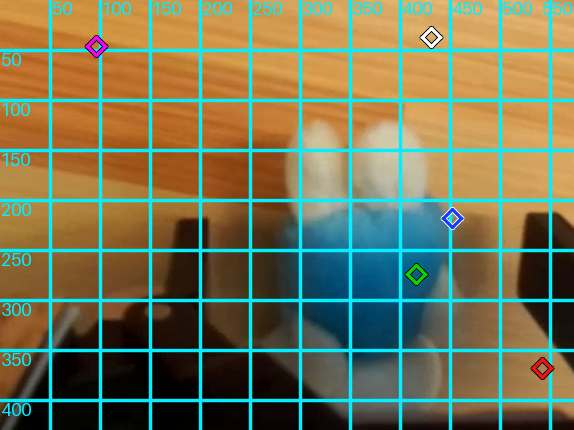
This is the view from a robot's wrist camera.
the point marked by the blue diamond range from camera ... 20.1cm
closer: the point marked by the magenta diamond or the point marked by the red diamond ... The point marked by the magenta diamond
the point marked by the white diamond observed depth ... 19.0cm
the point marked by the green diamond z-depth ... 17.7cm
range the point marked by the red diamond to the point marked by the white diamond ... 10.1cm
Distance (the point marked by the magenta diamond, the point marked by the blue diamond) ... 10.5cm
